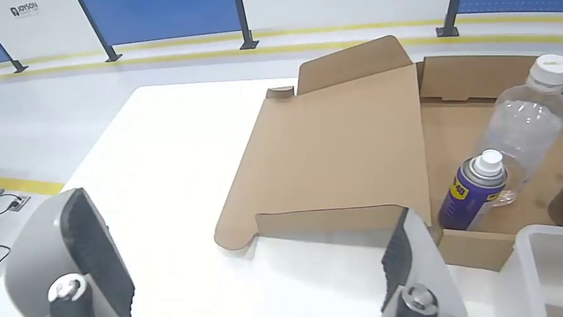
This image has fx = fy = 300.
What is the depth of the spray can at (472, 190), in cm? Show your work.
Actual span ≈ 4.3 cm
Edge pixels: (454, 178), (491, 203)
Span in pixels = √((491 - 454)² + (203 - 178)²) = 45 px
Depth = focal length × actual span / span in pixels = 300 × 4.3 / 45 = 28.7 cm
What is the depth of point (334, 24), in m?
2.288
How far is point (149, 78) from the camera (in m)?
2.530
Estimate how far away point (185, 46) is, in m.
2.790
